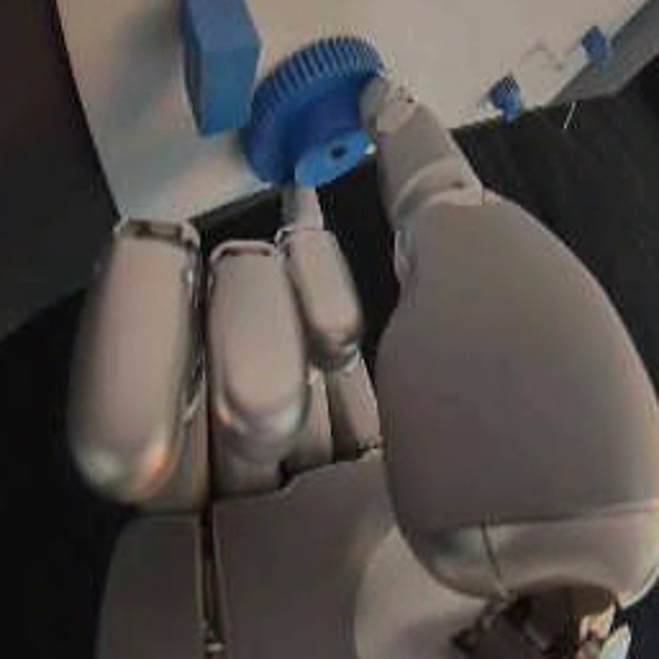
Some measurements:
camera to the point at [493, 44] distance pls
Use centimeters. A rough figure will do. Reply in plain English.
The distance between the lens and the point at [493, 44] is 14cm.
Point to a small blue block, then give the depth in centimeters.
[216, 44], 6cm
